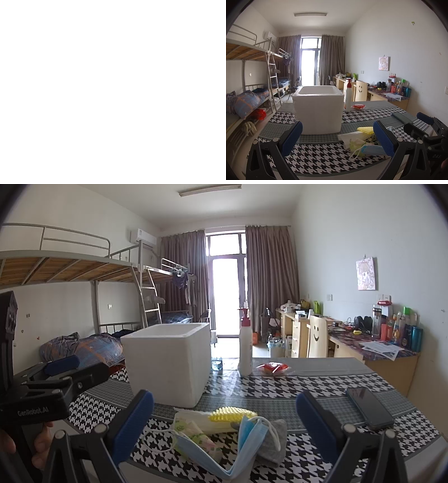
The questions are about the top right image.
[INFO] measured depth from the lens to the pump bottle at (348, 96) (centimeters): 49.7
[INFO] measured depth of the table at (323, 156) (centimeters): 20.9
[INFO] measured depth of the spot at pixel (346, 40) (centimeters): 344.8
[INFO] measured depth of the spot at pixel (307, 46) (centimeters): 334.5
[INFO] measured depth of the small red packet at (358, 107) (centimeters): 55.0
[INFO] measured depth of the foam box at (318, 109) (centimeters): 27.3
